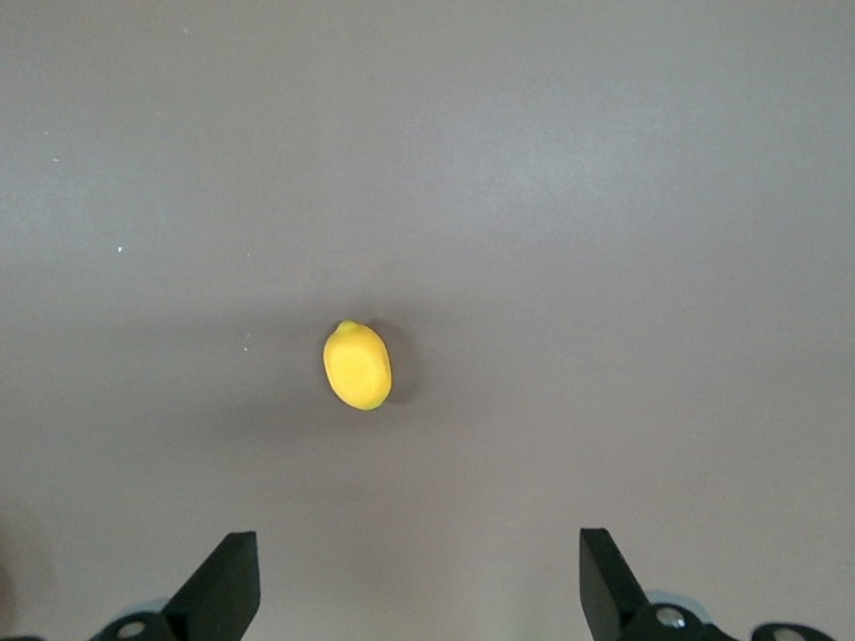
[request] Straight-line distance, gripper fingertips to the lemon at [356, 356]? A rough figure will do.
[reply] About 0.37 m.
